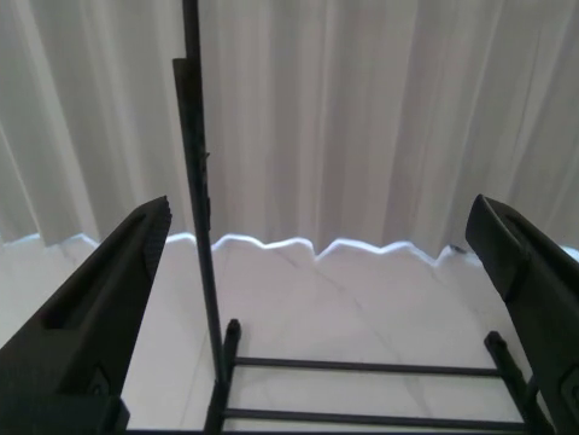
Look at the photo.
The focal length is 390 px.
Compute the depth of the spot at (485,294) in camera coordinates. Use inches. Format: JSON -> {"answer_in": 50.7}
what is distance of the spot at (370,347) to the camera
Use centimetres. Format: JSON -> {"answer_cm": 109.1}
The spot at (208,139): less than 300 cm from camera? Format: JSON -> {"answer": true}
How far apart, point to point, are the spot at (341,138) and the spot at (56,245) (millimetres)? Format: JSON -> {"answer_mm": 1099}
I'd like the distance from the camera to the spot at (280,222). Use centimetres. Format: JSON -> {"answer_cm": 143.4}
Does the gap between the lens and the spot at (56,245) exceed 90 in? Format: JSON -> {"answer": false}
